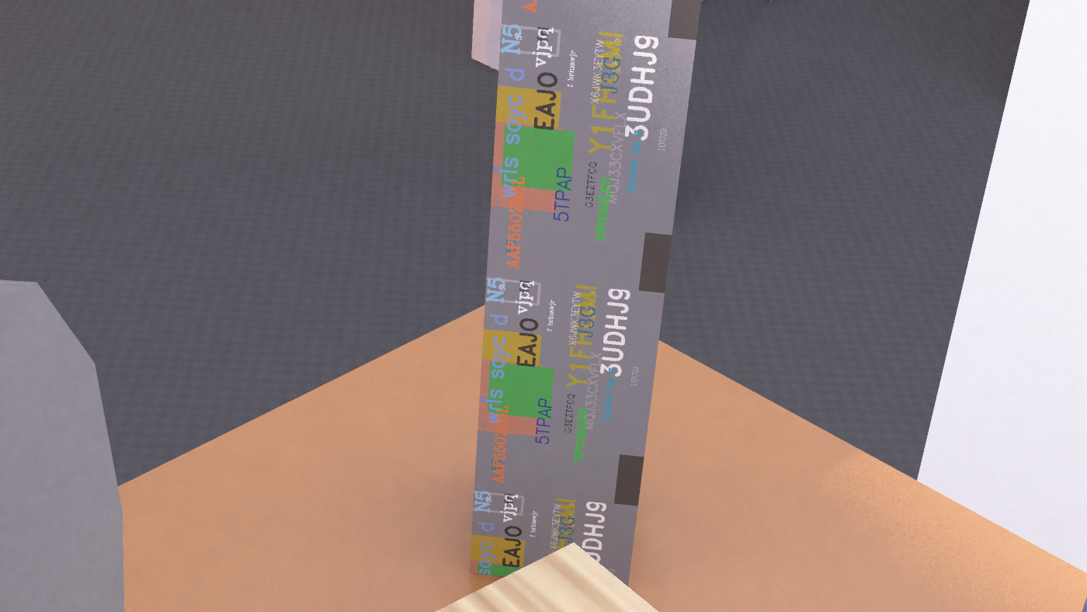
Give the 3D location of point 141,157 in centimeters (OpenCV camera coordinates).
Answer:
(-50.9, -18.8, 213.3)

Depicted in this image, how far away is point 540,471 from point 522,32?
0.368 ft

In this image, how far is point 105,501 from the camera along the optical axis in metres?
0.174

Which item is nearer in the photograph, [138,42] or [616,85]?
[616,85]

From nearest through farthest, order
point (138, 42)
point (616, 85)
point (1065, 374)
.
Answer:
point (616, 85)
point (1065, 374)
point (138, 42)

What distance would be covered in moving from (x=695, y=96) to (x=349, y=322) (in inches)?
30.39

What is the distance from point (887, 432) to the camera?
5.693ft

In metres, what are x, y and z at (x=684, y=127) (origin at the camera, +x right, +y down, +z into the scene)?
(0.029, -0.037, 0.352)

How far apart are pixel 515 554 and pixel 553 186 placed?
10.4cm

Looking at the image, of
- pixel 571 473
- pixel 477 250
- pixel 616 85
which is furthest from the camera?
pixel 477 250

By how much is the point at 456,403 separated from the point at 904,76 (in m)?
2.137

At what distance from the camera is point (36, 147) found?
2.135 meters

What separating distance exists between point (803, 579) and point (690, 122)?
193.1 cm

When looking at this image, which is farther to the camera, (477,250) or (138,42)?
(138,42)

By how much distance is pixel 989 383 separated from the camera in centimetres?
85.7

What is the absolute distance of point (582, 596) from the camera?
340 mm

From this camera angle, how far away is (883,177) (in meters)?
2.226

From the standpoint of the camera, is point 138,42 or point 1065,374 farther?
point 138,42

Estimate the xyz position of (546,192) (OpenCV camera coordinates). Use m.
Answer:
(0.001, -0.024, 0.363)

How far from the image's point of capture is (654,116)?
351 mm

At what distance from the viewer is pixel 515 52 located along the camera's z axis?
34.6 centimetres

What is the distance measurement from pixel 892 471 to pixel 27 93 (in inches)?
78.27

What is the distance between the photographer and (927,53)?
2.593 m
